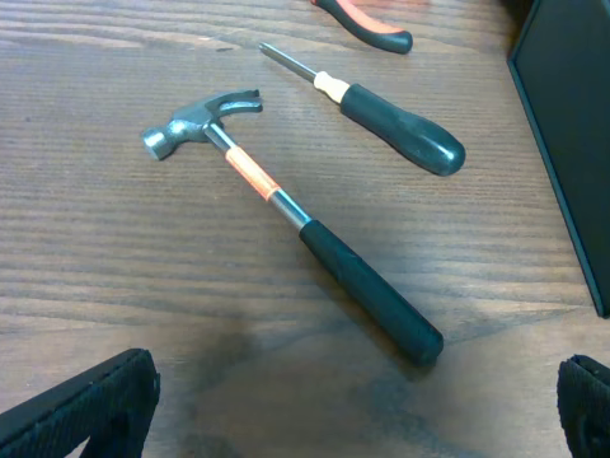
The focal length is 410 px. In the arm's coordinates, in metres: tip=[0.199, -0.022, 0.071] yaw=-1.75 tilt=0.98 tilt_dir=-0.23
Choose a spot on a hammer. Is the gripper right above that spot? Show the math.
Hammer: pixel (195, 126)
Where the gripper would land: (343, 414)
Offset right in the picture ≈ -0.081 m
Offset up in the picture ≈ 0.136 m
Picture right, in the arm's axes = (cos(yaw), sin(yaw)) = (cos(-1.75), sin(-1.75)) = (-0.178, -0.984)
Picture up, in the arm's axes = (-sin(yaw), cos(yaw)) = (0.984, -0.178)
Move = offset right × picture right + offset up × picture up = -0.081 × (-0.178, -0.984) + 0.136 × (0.984, -0.178) = (0.148, 0.055) m
Goal = tip + move = (0.199, -0.022) + (0.148, 0.055) = (0.347, 0.033) m
Distance to move = √(0.148² + 0.055²) = 0.158 m
Lined up (within 0.02 m)? 0.158 ≥ 0.02, so no
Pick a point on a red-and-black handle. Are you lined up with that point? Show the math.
Red-and-black handle: pixel (386, 37)
Where the gripper would land: (343, 414)
Offset right in the picture ≈ 0.022 m
Offset up in the picture ≈ 0.221 m
Picture right, in the arm's axes = (cos(yaw), sin(yaw)) = (cos(-1.75), sin(-1.75)) = (-0.178, -0.984)
Picture up, in the arm's axes = (-sin(yaw), cos(yaw)) = (0.984, -0.178)
Move = offset right × picture right + offset up × picture up = 0.022 × (-0.178, -0.984) + 0.221 × (0.984, -0.178) = (0.214, -0.061) m
Goal = tip + move = (0.199, -0.022) + (0.214, -0.061) = (0.413, -0.083) m
Distance to move = √(0.214² + (-0.061)²) = 0.223 m
Lined up (within 0.02 m)? 0.223 ≥ 0.02, so no
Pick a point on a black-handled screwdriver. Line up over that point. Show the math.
Black-handled screwdriver: pixel (417, 138)
Where the gripper would land: (343, 414)
Offset right in the picture ≈ 0.035 m
Offset up in the picture ≈ 0.133 m
Picture right, in the arm's axes = (cos(yaw), sin(yaw)) = (cos(-1.75), sin(-1.75)) = (-0.178, -0.984)
Picture up, in the arm's axes = (-sin(yaw), cos(yaw)) = (0.984, -0.178)
Move = offset right × picture right + offset up × picture up = 0.035 × (-0.178, -0.984) + 0.133 × (0.984, -0.178) = (0.125, -0.058) m
Goal = tip + move = (0.199, -0.022) + (0.125, -0.058) = (0.324, -0.080) m
Distance to move = √(0.125² + (-0.058)²) = 0.138 m
Already lined up (within 0.02 m)? 0.138 ≥ 0.02, so no
